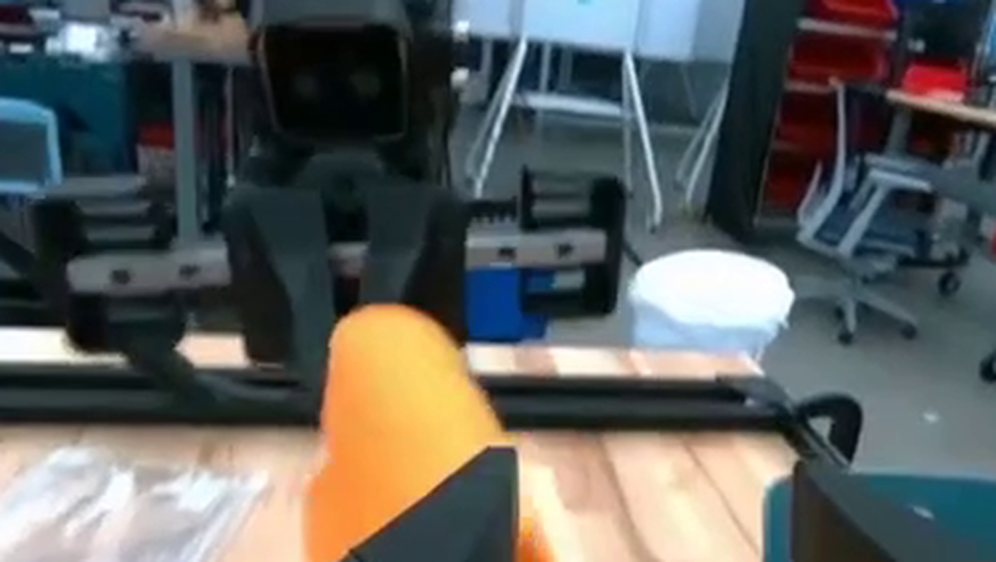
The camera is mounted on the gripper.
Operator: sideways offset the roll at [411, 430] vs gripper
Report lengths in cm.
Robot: Something like 4.2 centimetres to the left.
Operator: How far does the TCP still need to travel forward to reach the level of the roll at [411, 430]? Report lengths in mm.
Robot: Estimated 47 millimetres.
